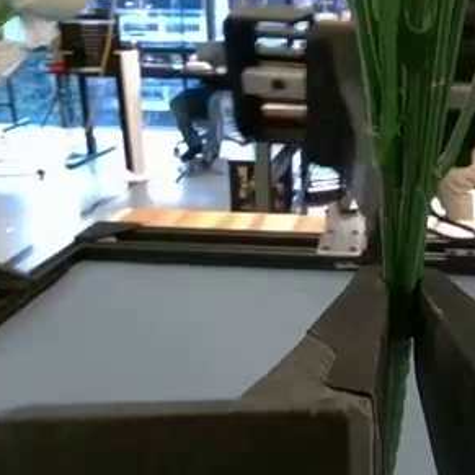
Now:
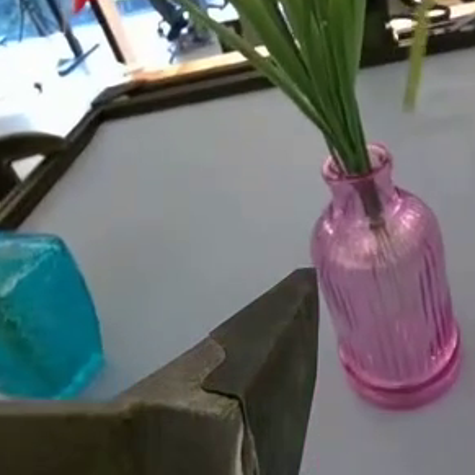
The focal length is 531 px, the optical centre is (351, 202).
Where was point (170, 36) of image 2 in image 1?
[184, 157]
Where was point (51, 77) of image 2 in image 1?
[57, 167]
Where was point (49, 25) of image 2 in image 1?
[74, 119]
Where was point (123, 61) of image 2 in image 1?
[131, 169]
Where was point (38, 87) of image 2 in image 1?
[40, 174]
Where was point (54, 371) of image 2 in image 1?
out of view
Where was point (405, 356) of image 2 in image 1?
out of view
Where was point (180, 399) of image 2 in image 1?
on the gripper
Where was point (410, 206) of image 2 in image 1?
out of view
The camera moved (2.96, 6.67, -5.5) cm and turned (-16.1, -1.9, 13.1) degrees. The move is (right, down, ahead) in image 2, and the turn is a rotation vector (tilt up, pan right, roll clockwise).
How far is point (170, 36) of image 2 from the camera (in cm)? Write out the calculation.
In image 1: (184, 157)
Lens distortion: small
With the camera's turn undone = (184, 157) rotated by (16.1, 1.9, -13.1) degrees = (171, 42)
Parallax in y = 42 - 36 = 6 px, too small to triangulate
Depth by eye ≈ 363.9 cm
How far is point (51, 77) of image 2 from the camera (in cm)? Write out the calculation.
In image 1: (57, 167)
Lens distortion: small
With the camera's turn undone = (57, 167) rotated by (16.1, 1.9, -13.1) degrees = (51, 83)
Parallax in y = 83 - 77 = 6 px, too small to triangulate
Depth by eye ≈ 371.4 cm
